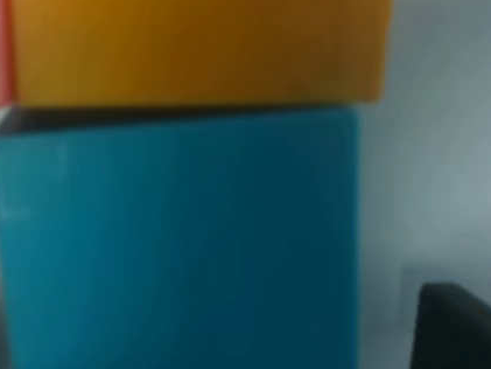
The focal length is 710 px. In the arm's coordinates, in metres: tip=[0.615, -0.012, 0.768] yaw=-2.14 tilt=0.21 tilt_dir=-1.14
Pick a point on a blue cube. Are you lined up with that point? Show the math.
Blue cube: pixel (179, 263)
Going straight down, the gripper lands at: (178, 324)
Error right in the picture ≈ -0.004 m
Error up in the picture ≈ 0.021 m
Picture right, in the arm's axes = (cos(yaw), sin(yaw)) = (cos(-2.14), sin(-2.14)) = (-0.539, -0.842)
Picture up, in the arm's axes = (-sin(yaw), cos(yaw)) = (0.842, -0.539)
Move = error right × picture right + error up × picture up = -0.004 × (-0.539, -0.842) + 0.021 × (0.842, -0.539) = (0.020, -0.008) m
Goal = tip + move = (0.615, -0.012) + (0.020, -0.008) = (0.635, -0.020) m
Length of the move = √(0.020² + (-0.008)²) = 0.022 m
Lined up (within 0.02 m)? 0.022 ≥ 0.02, so no
